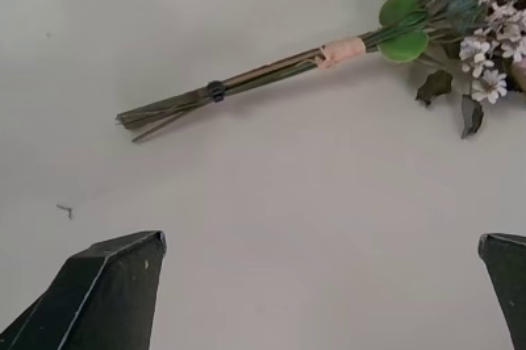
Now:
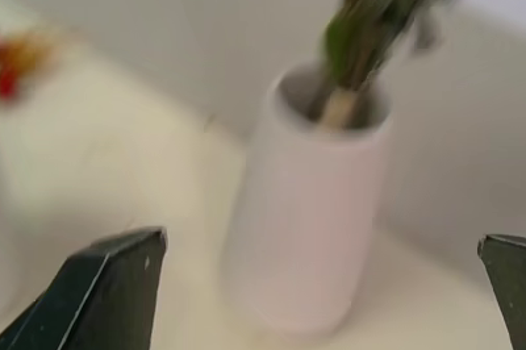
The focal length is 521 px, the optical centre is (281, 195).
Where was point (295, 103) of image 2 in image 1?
out of view
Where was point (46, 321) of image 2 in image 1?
on the gripper
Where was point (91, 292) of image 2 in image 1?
on the gripper
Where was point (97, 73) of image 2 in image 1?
out of view
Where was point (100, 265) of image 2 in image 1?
on the gripper
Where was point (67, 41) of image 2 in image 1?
out of view
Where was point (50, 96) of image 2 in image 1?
out of view
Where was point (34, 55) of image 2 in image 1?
out of view
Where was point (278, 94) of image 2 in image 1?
out of view
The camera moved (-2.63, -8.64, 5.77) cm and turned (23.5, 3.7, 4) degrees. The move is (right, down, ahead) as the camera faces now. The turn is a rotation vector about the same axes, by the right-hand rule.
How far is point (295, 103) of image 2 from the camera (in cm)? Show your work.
Same point in image 1: out of view, so can't triangulate
Depth by eye ≈ 23.8 cm
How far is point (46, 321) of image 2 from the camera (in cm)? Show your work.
Same point in image 1: it moves with the camera, so can't triangulate
Depth by eye ≈ 6.3 cm
